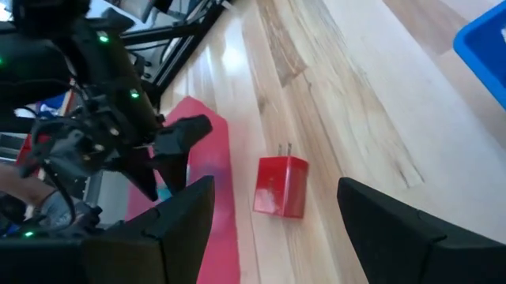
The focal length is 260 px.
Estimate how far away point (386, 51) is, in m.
0.23
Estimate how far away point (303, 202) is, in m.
0.24
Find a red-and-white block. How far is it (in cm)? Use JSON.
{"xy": [281, 187], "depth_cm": 23.9}
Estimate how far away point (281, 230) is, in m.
0.26
